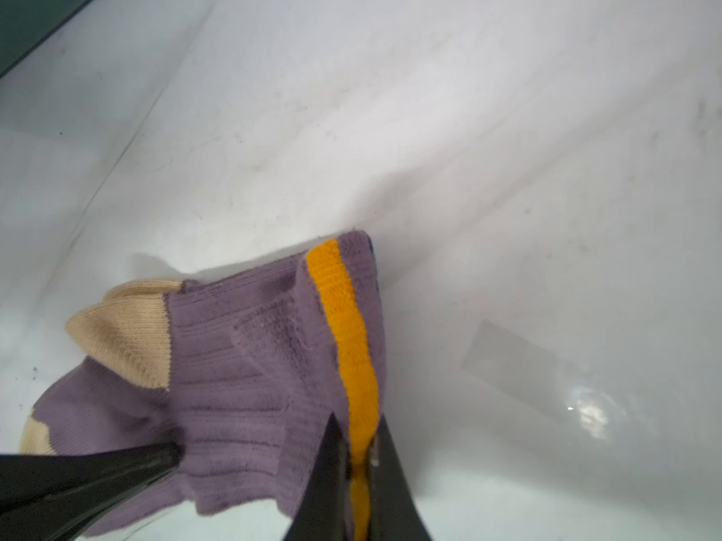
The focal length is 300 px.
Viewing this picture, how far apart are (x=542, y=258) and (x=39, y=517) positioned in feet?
0.592

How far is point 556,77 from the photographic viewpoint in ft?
0.267

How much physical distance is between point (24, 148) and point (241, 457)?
0.690 ft

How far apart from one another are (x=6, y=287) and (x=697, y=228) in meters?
0.345

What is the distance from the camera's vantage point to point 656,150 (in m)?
0.077

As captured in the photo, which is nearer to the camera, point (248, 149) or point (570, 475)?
point (570, 475)

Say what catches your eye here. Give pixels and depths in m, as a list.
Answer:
- socks [236, 374]: 0.127 m

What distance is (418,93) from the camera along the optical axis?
0.093 meters

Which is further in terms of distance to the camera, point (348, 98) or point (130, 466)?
point (130, 466)

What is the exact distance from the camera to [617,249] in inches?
3.27

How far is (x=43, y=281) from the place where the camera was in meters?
0.181

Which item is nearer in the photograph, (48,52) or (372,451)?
(372,451)

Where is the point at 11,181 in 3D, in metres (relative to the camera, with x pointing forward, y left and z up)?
(0.180, 0.218, 0.052)

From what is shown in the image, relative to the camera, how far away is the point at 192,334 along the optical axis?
131mm

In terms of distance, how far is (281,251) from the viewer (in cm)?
11.8

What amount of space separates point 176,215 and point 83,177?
0.231ft

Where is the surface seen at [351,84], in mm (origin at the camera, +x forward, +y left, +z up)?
(100, 4, 59)

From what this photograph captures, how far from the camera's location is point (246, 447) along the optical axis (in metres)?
0.127
